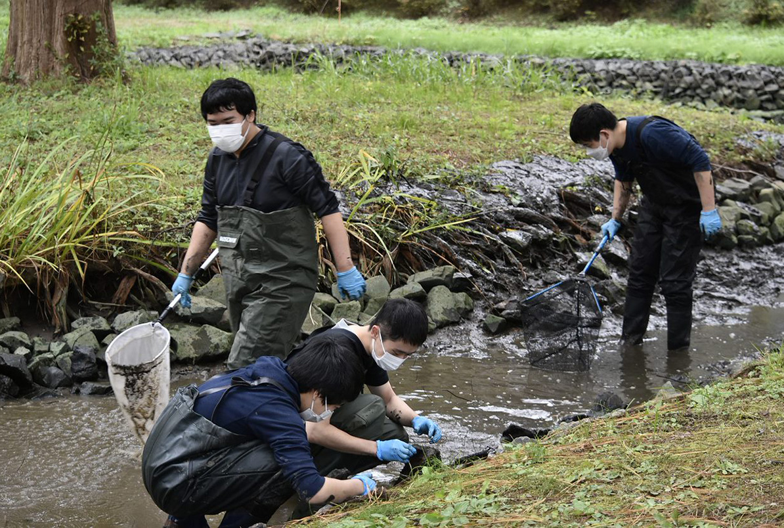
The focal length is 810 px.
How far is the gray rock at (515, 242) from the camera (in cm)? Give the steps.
Opposite edges: (500, 232), (529, 246)
True size: about 29.9 cm
Size in the image = sqrt((529 - 500)^2 + (246 - 232)^2) = 32 px
Depth = focal length * true size / size in the image = 810 * 29.9 / 32 = 756.8 cm
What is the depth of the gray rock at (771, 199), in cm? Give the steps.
Opposite edges: (758, 193), (783, 208)
True size: about 34.5 cm
Size in the image = sqrt((783 - 758)^2 + (208 - 193)^2) = 29 px
Depth = focal length * true size / size in the image = 810 * 34.5 / 29 = 963.6 cm
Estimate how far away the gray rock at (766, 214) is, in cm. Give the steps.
Opposite edges: (757, 203), (767, 225)
True size: about 28.2 cm
Size in the image = sqrt((767 - 757)^2 + (225 - 203)^2) = 24 px
Depth = focal length * true size / size in the image = 810 * 28.2 / 24 = 951.8 cm
